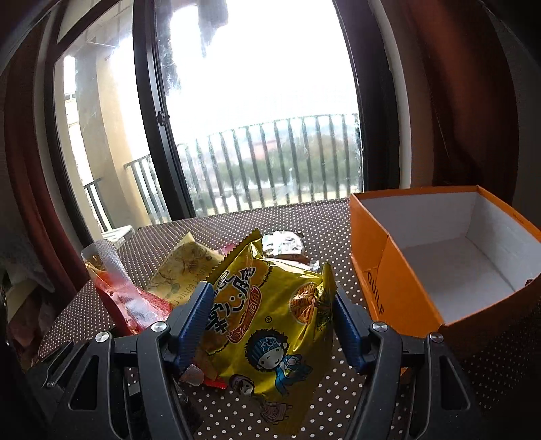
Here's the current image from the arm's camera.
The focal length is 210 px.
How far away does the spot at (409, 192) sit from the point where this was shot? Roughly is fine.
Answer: Around 27 centimeters.
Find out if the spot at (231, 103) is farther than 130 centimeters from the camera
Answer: no
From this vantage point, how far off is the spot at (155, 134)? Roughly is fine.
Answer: About 59 centimeters from the camera.
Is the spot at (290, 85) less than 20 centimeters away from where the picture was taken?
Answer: no
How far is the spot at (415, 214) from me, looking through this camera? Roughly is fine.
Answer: Roughly 28 centimeters from the viewpoint.
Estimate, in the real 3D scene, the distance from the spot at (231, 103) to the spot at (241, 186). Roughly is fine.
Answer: The distance is about 31 centimeters.
